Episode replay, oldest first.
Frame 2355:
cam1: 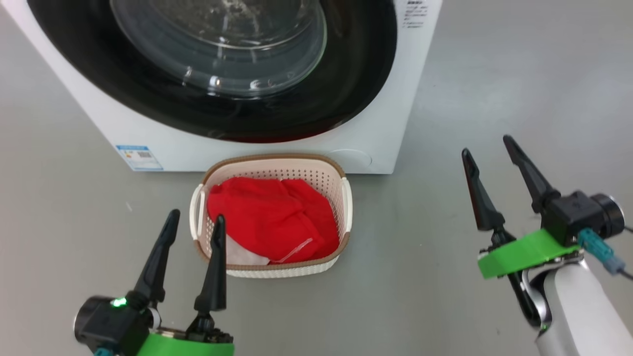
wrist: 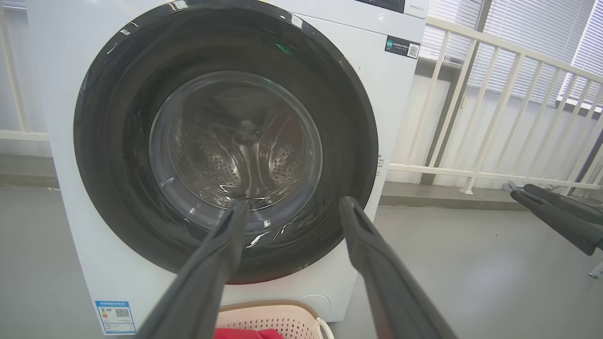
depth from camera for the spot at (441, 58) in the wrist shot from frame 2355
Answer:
around 4.2 feet
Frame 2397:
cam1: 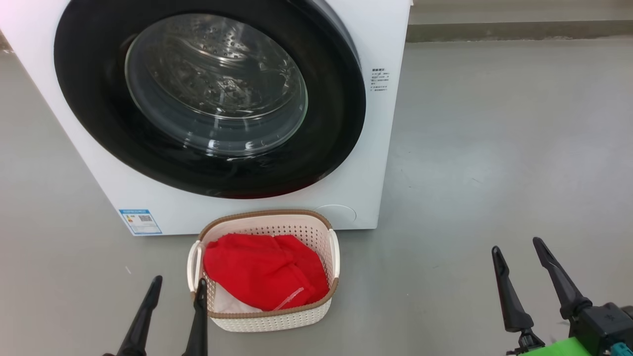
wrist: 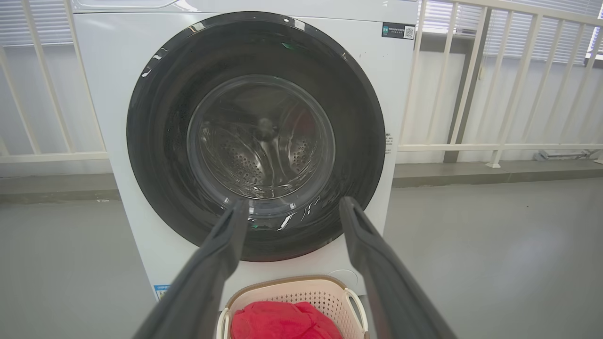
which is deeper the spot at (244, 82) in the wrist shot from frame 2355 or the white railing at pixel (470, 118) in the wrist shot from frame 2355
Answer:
the white railing at pixel (470, 118) in the wrist shot from frame 2355
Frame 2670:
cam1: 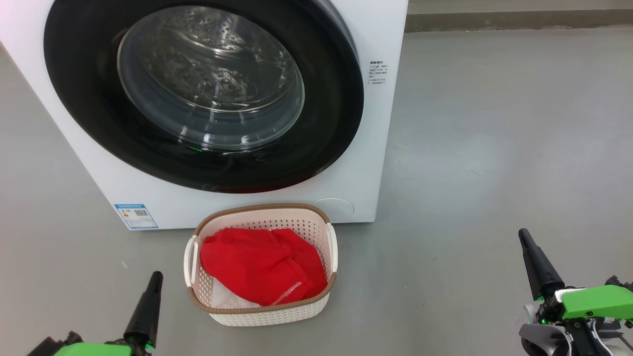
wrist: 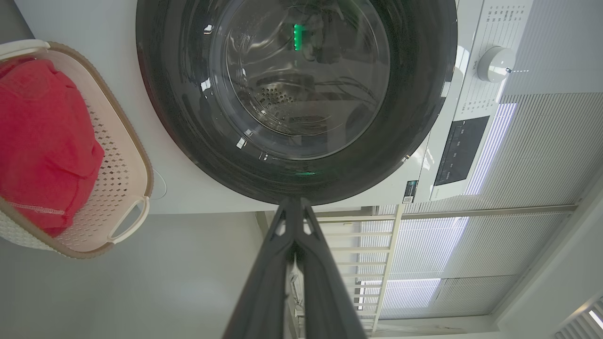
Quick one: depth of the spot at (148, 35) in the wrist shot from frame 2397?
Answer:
around 1.2 feet
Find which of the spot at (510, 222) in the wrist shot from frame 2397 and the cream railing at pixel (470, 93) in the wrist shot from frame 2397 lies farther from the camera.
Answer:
the cream railing at pixel (470, 93) in the wrist shot from frame 2397
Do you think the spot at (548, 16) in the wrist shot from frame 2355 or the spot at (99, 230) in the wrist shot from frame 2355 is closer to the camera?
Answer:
the spot at (99, 230) in the wrist shot from frame 2355
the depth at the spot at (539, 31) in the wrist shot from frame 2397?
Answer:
around 4.2 feet
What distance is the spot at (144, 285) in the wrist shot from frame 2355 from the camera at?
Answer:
around 1.5 feet
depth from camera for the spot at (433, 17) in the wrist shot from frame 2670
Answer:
around 1.0 feet
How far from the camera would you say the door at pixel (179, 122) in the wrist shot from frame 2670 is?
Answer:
around 1.3 feet
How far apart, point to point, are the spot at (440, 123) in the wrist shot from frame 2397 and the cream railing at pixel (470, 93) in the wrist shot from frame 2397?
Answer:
around 0.8 feet
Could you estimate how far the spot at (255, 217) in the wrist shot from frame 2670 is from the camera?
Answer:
around 5.3 feet
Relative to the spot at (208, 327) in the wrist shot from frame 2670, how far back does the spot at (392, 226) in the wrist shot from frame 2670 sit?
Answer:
around 2.7 feet
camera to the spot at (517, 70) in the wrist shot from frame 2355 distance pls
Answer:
around 4.4 feet
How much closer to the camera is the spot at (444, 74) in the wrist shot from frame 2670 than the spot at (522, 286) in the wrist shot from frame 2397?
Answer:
1.4 feet
